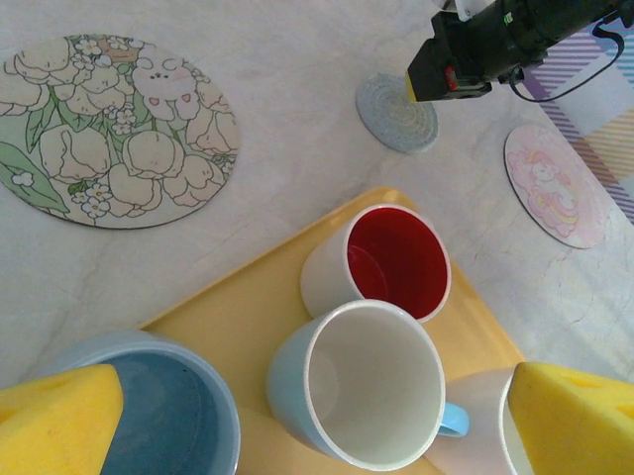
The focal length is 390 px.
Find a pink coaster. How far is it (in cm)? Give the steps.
Location: (556, 183)
Opposite edges: (513, 129), (597, 243)
Size in pixels = √((597 - 513)² + (243 - 129)²) = 142 px
Physical size ≈ 18.3 cm
Depth = focal length × physical size / size in pixels = 390 × 18.3 / 142 = 50.3 cm
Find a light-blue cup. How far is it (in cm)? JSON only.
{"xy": [366, 397], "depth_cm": 25.8}
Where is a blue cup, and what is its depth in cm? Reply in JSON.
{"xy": [164, 410], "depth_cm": 23.4}
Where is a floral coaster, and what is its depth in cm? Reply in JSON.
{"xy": [110, 129], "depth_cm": 29.9}
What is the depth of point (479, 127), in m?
0.492
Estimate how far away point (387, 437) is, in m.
0.211
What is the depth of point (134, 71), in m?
0.325
